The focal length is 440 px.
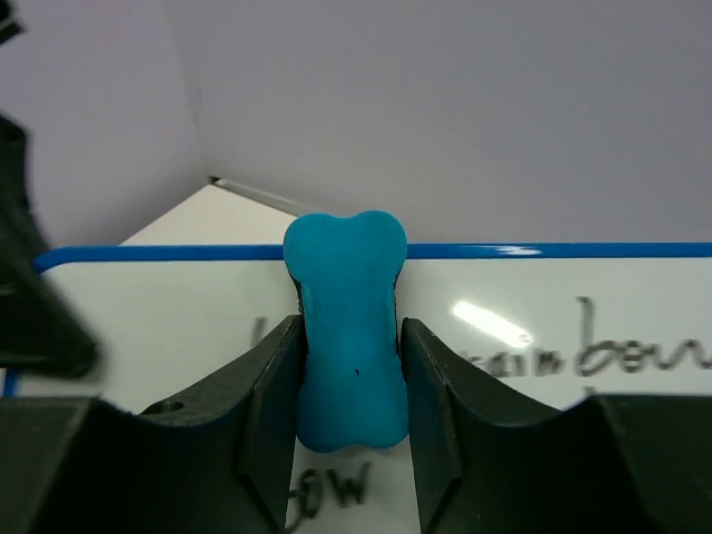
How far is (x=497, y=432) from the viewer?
0.048m

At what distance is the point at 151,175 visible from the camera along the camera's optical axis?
0.796 metres

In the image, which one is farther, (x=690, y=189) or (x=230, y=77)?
(x=230, y=77)

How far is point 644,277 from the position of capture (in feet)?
0.534

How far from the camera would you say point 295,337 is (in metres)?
0.126

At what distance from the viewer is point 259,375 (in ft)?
0.304

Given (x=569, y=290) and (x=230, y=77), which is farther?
(x=230, y=77)

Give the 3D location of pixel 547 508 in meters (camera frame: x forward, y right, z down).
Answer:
(0.044, 0.020, 0.025)

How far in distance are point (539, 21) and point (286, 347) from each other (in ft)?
1.556

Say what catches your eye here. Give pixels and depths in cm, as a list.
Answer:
- eraser [346, 328]: 12.8 cm
- board [534, 299]: 16.0 cm

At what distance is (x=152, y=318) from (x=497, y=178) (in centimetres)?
51.7

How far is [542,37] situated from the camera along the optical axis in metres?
0.450

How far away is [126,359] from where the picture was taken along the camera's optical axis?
14.6 cm

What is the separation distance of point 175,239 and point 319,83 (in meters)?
0.346

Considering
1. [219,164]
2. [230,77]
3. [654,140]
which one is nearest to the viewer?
[654,140]

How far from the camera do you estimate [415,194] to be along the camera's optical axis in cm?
66.3

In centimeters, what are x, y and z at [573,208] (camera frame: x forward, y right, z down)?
(54.7, 27.6, -7.1)

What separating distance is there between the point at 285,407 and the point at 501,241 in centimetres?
57.6
